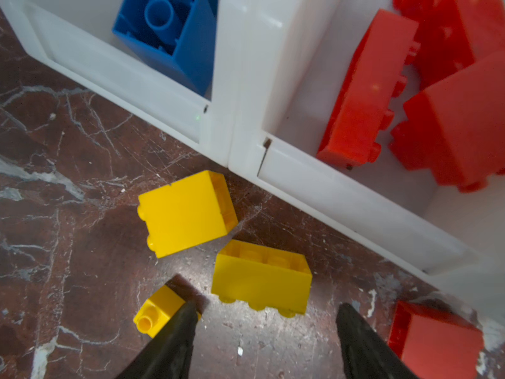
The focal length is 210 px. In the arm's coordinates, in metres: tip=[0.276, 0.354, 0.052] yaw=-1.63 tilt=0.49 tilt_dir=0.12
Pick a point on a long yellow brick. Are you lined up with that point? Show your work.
Long yellow brick: pixel (260, 278)
Where the gripper would land: (263, 299)
Gap right in the picture ~ -0.002 m
Gap up in the picture ~ 0.010 m
Picture right, in the arm's axes = (cos(yaw), sin(yaw)) = (cos(-1.63), sin(-1.63)) = (-0.059, -0.998)
Picture up, in the arm's axes = (-sin(yaw), cos(yaw)) = (0.998, -0.059)
Move = gap right * picture right + gap up * picture up = -0.002 * (-0.059, -0.998) + 0.010 * (0.998, -0.059) = (0.010, 0.001) m
Target = tip + move = (0.276, 0.354) + (0.010, 0.001) = (0.286, 0.355) m
Distance to move = sqrt(0.010**2 + 0.001**2) = 0.010 m
Lined up (within 0.02 m)? 0.010 < 0.02, so yes
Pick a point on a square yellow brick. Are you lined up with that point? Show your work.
Square yellow brick: pixel (184, 213)
Where the gripper would land: (263, 299)
Gap right in the picture ~ -0.039 m
Gap up in the picture ~ 0.040 m
Picture right, in the arm's axes = (cos(yaw), sin(yaw)) = (cos(-1.63), sin(-1.63)) = (-0.059, -0.998)
Picture up, in the arm's axes = (-sin(yaw), cos(yaw)) = (0.998, -0.059)
Move = gap right * picture right + gap up * picture up = -0.039 * (-0.059, -0.998) + 0.040 * (0.998, -0.059) = (0.042, 0.037) m
Target = tip + move = (0.276, 0.354) + (0.042, 0.037) = (0.318, 0.391) m
Distance to move = sqrt(0.042**2 + 0.037**2) = 0.056 m
Lined up (within 0.02 m)? 0.056 >= 0.02, so no
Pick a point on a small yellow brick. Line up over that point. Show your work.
Small yellow brick: pixel (157, 311)
Where the gripper would land: (263, 299)
Gap right in the picture ~ -0.061 m
Gap up in the picture ~ -0.014 m
Picture right, in the arm's axes = (cos(yaw), sin(yaw)) = (cos(-1.63), sin(-1.63)) = (-0.059, -0.998)
Picture up, in the arm's axes = (-sin(yaw), cos(yaw)) = (0.998, -0.059)
Move = gap right * picture right + gap up * picture up = -0.061 * (-0.059, -0.998) + (-0.014) * (0.998, -0.059) = (-0.010, 0.062) m
Target = tip + move = (0.276, 0.354) + (-0.010, 0.062) = (0.266, 0.416) m
Distance to move = sqrt((-0.010)**2 + 0.062**2) = 0.063 m
Already lined up (within 0.02 m)? 0.063 >= 0.02, so no
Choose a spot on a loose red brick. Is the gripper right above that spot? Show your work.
Loose red brick: pixel (434, 340)
Where the gripper would land: (263, 299)
Gap right in the picture ~ 0.093 m
Gap up in the picture ~ -0.028 m
Picture right, in the arm's axes = (cos(yaw), sin(yaw)) = (cos(-1.63), sin(-1.63)) = (-0.059, -0.998)
Picture up, in the arm's axes = (-sin(yaw), cos(yaw)) = (0.998, -0.059)
Move = gap right * picture right + gap up * picture up = 0.093 * (-0.059, -0.998) + (-0.028) * (0.998, -0.059) = (-0.033, -0.091) m
Target = tip + move = (0.276, 0.354) + (-0.033, -0.091) = (0.243, 0.263) m
Distance to move = sqrt((-0.033)**2 + (-0.091)**2) = 0.097 m
Lined up (within 0.02 m)? 0.097 >= 0.02, so no
